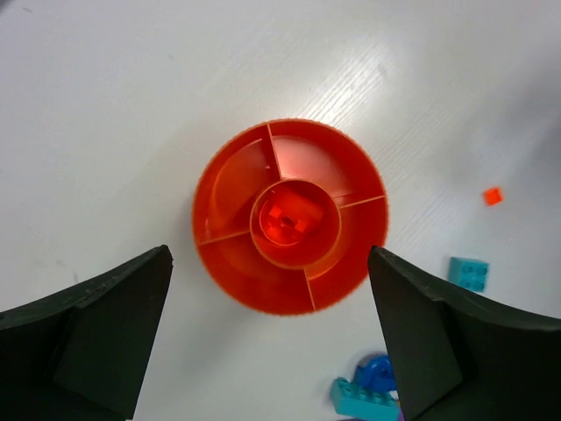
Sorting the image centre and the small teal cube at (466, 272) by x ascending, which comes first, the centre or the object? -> the centre
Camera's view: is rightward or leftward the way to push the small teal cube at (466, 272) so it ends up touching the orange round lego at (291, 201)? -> leftward
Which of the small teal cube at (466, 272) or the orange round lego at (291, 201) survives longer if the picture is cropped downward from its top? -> the small teal cube
